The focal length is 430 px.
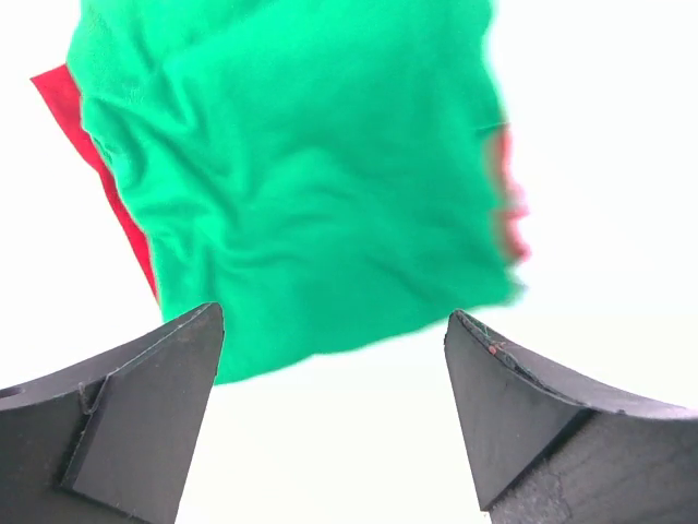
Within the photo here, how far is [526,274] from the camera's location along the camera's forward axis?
0.30 meters

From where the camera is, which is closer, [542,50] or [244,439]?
[542,50]

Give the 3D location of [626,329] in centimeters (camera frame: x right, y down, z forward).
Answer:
(20.1, 4.5, 30.4)

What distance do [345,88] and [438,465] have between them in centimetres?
28.2

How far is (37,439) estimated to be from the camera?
2.44 inches

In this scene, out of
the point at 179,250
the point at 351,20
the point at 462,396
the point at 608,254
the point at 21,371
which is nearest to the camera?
the point at 462,396

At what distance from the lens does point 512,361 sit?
0.09 metres

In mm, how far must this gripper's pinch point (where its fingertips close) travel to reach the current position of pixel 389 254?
113

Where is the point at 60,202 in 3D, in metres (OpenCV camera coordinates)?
(-0.205, -0.046, 0.304)

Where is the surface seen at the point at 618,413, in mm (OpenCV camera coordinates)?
(39, 21, 61)

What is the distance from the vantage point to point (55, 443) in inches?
2.59

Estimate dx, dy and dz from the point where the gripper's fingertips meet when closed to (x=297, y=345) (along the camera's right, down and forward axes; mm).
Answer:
(-26, 32, 122)

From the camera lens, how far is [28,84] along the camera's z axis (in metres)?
0.29

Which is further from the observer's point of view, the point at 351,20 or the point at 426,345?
the point at 426,345

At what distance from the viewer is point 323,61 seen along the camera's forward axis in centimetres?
22.1

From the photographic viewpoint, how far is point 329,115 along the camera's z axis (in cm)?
22.9

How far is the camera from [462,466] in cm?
33.4

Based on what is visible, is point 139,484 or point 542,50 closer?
point 139,484

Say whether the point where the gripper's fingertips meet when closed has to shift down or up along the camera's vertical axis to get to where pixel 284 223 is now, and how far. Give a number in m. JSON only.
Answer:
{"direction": "up", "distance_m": 0.043}

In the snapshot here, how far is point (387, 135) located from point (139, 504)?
20.0cm

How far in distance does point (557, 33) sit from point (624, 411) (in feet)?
0.92

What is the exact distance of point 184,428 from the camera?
116mm

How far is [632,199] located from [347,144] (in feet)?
0.65

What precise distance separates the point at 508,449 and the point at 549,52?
10.53 inches

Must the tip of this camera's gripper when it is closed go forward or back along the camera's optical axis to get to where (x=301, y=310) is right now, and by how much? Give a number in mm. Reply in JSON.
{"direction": "forward", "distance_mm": 116}

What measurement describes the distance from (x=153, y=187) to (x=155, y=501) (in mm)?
182

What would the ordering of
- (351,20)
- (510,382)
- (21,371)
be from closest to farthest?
(510,382) → (351,20) → (21,371)
